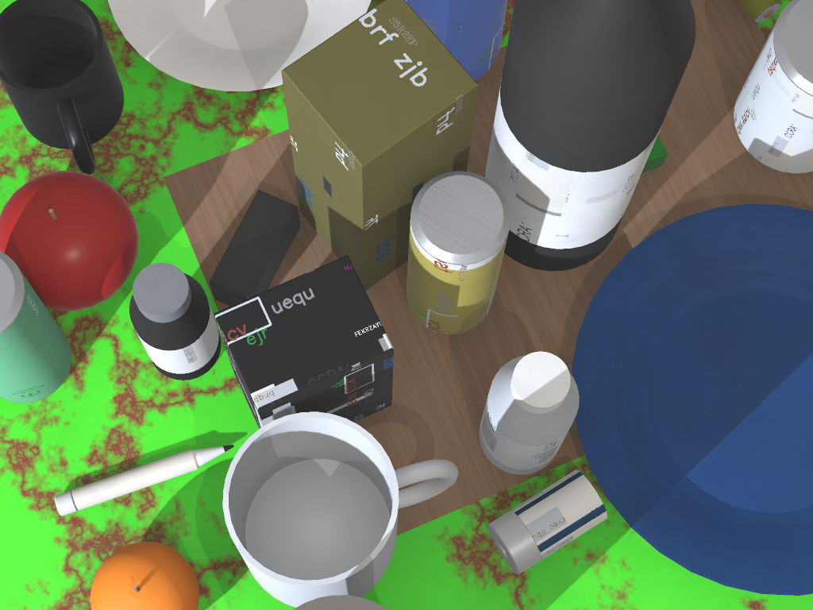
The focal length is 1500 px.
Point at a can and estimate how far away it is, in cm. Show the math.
Location: (456, 250)
Opposite edges: (409, 245), (502, 260)
Apparent size = sqrt((502 - 409)^2 + (260 - 245)^2) = 94 px
True size ≈ 5.1 cm
Distance = focal length * true size / apparent size = 1500 * 5.1 / 94 = 81.4 cm
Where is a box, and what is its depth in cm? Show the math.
Location: (310, 347)
Opposite edges: (240, 386), (381, 325)
Apparent size = sqrt((381 - 240)^2 + (386 - 325)^2) = 154 px
True size ≈ 8.1 cm
Distance = focal length * true size / apparent size = 1500 * 8.1 / 154 = 78.9 cm
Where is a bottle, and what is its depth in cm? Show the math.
Location: (528, 412)
Opposite edges: (489, 392), (567, 431)
Apparent size = sqrt((567 - 489)^2 + (431 - 392)^2) = 87 px
True size ≈ 4.7 cm
Distance = focal length * true size / apparent size = 1500 * 4.7 / 87 = 81.0 cm
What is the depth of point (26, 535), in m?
0.871
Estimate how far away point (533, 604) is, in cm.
86.4
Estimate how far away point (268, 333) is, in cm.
78.5
